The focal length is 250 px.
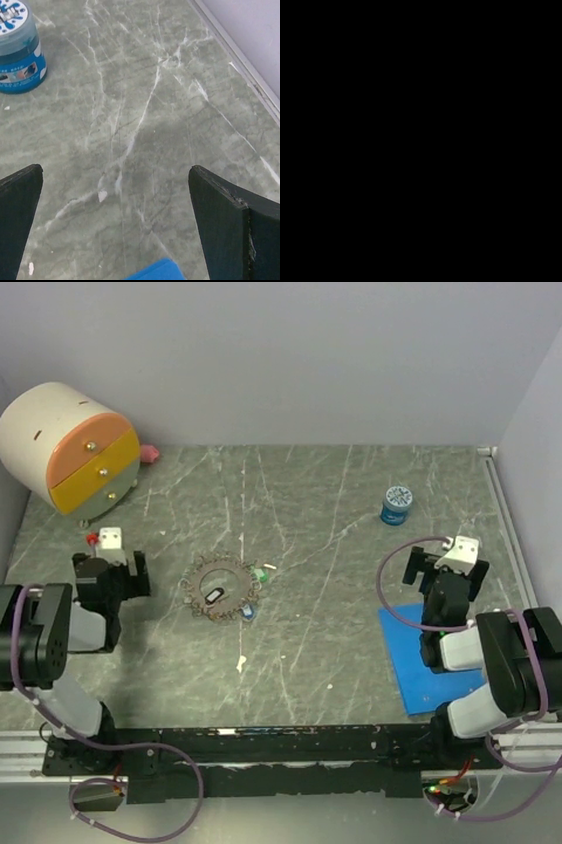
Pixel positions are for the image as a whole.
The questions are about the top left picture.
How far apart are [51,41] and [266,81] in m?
0.278

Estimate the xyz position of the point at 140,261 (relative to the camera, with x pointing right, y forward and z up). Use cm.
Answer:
(0.0, 19.1, -9.2)

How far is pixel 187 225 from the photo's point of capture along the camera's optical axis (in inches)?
8.19

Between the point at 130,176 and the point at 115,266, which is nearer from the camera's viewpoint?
the point at 115,266

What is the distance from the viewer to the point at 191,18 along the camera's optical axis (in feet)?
1.164

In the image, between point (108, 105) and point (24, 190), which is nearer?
point (24, 190)

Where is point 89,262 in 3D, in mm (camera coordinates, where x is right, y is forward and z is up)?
(-38, 186, -91)

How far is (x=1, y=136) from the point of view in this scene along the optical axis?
23.1 cm

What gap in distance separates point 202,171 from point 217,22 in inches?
12.12

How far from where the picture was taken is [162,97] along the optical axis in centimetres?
27.5

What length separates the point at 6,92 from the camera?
9.96 inches

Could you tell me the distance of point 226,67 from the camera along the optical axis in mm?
310

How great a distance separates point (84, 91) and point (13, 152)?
0.094 metres

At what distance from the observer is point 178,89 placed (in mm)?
284

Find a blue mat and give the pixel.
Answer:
(159, 271)

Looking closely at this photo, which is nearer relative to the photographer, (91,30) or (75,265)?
(75,265)

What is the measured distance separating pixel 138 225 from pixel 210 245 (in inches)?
3.82

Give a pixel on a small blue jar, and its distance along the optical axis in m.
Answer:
[3, 47], 0.210 m

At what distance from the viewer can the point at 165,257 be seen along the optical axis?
19.4cm
